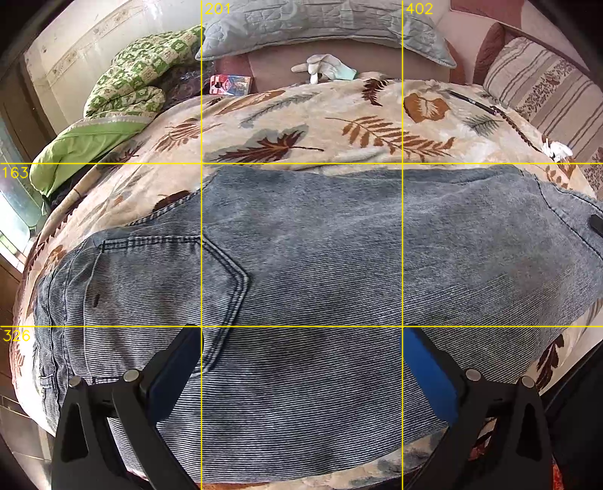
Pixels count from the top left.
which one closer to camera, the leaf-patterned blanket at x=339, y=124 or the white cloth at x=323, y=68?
the leaf-patterned blanket
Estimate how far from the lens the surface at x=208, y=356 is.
113mm
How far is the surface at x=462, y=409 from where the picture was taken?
48mm
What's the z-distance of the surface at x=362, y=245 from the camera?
141mm
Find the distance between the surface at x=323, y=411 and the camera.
98mm
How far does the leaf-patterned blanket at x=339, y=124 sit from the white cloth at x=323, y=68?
345mm
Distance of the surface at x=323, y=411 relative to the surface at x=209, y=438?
63mm
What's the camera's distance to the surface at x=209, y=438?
88mm
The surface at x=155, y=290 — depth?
130mm
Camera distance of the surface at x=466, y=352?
99mm
